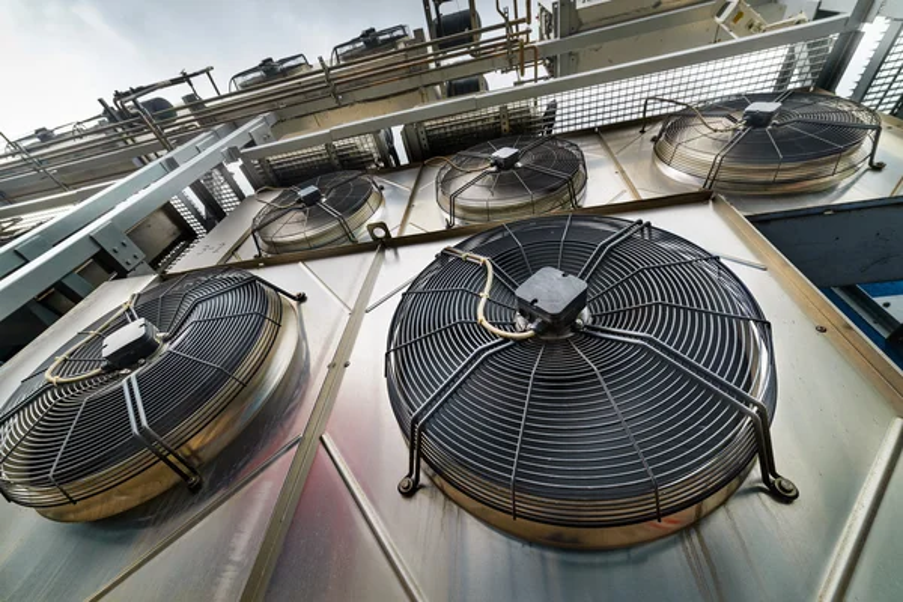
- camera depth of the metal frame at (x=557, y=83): 1695 mm
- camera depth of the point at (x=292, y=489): 871 mm
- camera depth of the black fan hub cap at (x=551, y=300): 813 mm
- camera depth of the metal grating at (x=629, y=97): 1852 mm
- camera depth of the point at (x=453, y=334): 912 mm
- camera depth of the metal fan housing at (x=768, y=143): 1343 mm
